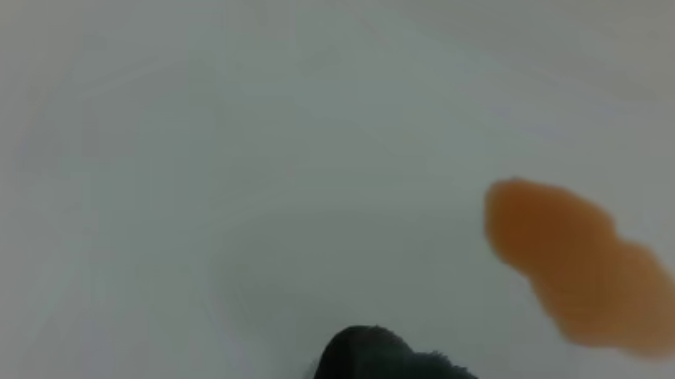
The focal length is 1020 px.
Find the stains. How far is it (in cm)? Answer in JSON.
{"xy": [592, 267], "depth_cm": 26.8}
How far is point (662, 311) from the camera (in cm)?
26.1
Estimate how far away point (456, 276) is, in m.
0.263
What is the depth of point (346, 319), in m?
0.252
